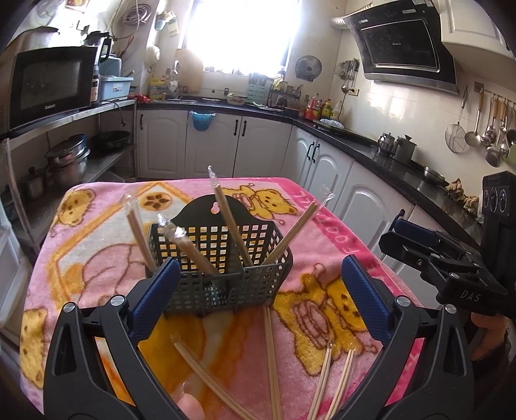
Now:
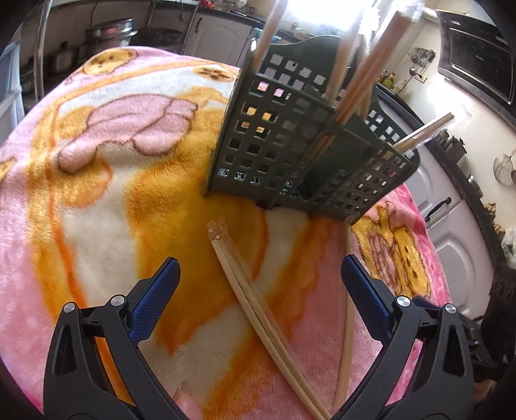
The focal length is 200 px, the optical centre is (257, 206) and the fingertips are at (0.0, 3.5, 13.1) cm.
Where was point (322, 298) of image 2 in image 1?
[249, 361]
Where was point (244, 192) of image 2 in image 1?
[186, 312]
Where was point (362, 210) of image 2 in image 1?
[271, 296]
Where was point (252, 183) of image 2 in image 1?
[186, 307]
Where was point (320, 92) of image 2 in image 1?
[208, 236]
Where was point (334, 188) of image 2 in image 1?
[235, 296]
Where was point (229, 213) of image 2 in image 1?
[181, 326]
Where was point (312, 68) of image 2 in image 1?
[194, 226]
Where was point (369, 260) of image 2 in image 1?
[293, 325]
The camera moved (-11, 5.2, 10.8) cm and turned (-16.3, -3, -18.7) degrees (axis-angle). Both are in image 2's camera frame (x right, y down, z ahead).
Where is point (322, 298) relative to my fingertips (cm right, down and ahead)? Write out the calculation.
Match in image 1: (249, 361)
Lens distortion: too large to triangulate
Depth by eye ≈ 14.8 cm
Right of the camera ≈ 5.5 cm
Down from the camera ≈ 7.7 cm
Offset = (right, down, depth) - fingertips = (5.5, 7.7, 14.8) - (0.0, 3.5, 13.1) = (5.5, 4.2, 1.7) cm
Between the fingers? no
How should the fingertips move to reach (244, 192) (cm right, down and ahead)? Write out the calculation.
Match in image 1: (186, 312)
Lens distortion: too large to triangulate
Depth by eye ≈ 17.1 cm
Right of the camera = (x - centre x) × depth / focal length = (244 - 257) × 17.1 / 200 = -1.1 cm
Down from the camera = (y - centre y) × depth / focal length = (192 - 206) × 17.1 / 200 = -1.2 cm
Offset = (right, down, depth) - fingertips = (-1.1, -1.2, 17.1) - (0.0, 3.5, 13.1) = (-1.1, -4.7, 4.0) cm
Between the fingers? no
